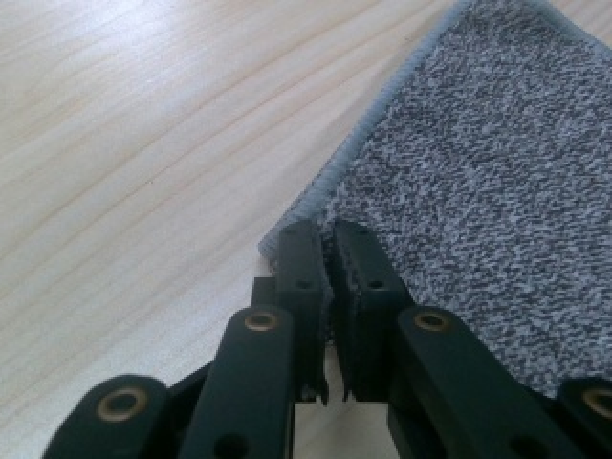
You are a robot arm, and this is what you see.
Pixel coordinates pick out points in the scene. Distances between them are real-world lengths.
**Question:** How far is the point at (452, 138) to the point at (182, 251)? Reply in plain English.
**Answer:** 94 mm

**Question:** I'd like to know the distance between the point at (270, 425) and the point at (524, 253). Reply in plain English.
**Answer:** Just about 90 mm.

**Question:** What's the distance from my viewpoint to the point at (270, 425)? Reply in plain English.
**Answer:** Close to 49 mm.

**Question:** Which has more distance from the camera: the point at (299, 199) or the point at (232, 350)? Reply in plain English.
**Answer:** It's the point at (299, 199).

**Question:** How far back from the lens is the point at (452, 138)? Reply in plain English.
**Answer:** 137 mm from the camera.

